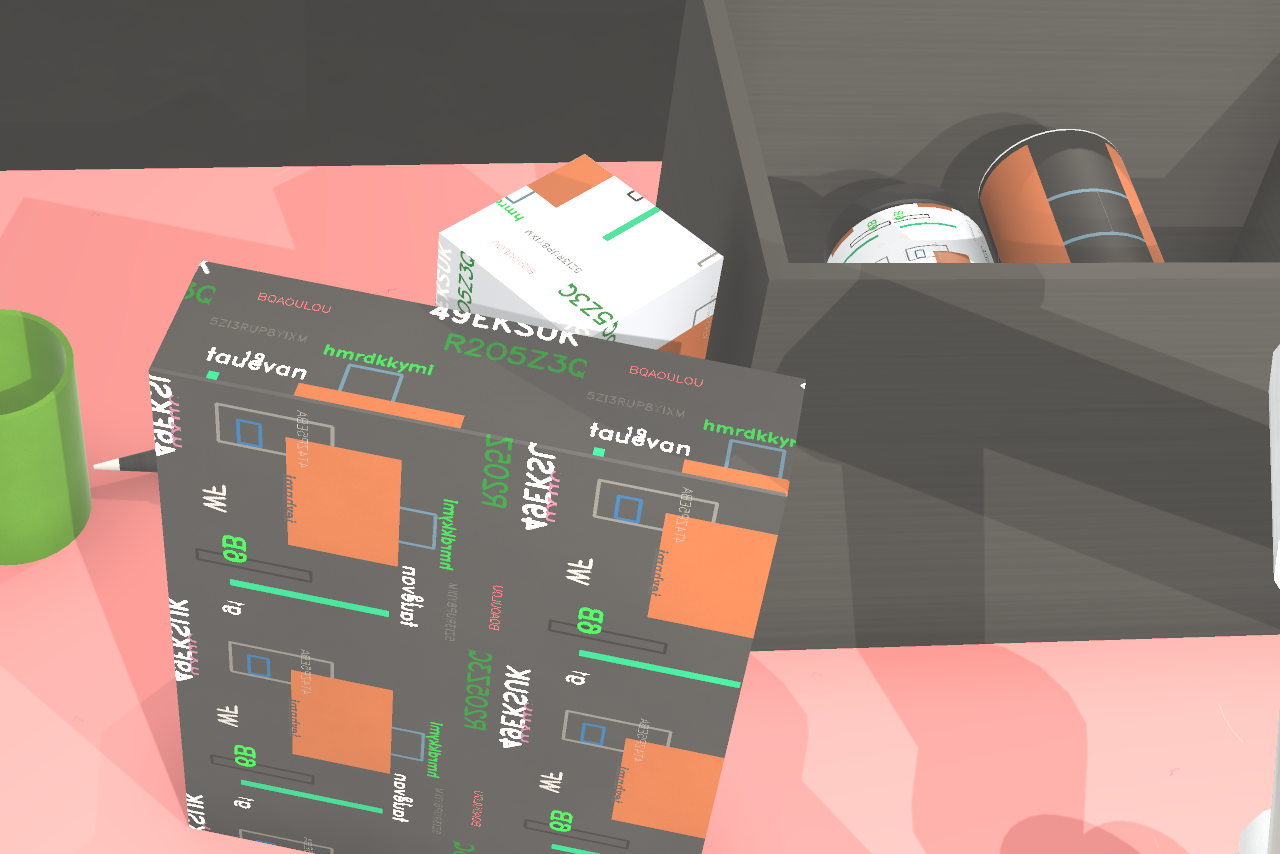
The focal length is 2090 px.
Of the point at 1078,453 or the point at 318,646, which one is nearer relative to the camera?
the point at 318,646

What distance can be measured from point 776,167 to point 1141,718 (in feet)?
0.969

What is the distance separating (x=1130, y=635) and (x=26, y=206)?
579 millimetres

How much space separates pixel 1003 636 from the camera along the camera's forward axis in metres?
0.923

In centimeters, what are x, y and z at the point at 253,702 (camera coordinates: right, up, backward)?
(-13.9, -9.9, -75.0)

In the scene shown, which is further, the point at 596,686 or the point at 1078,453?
the point at 1078,453

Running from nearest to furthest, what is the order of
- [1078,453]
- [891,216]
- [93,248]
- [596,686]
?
[596,686]
[1078,453]
[891,216]
[93,248]

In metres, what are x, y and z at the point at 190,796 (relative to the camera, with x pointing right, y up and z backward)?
(-0.172, -0.142, -0.802)

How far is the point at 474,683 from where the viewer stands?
0.720m

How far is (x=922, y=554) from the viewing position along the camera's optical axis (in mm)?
873

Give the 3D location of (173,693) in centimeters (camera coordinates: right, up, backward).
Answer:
(-19.2, -11.0, -86.2)

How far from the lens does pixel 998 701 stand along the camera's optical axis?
0.905 metres

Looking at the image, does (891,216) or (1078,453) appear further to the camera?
(891,216)

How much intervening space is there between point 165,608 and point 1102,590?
0.403 m

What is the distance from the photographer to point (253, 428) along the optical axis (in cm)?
64.5

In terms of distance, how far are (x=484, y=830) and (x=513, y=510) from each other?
0.600ft

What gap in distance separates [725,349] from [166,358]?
258 mm

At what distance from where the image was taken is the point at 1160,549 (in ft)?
2.921

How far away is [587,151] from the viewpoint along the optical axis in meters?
2.124

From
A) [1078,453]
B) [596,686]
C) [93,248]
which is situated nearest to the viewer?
[596,686]

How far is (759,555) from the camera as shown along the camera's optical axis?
25.51 inches

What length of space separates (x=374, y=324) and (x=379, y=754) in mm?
183

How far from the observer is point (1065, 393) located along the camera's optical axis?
2.657 feet
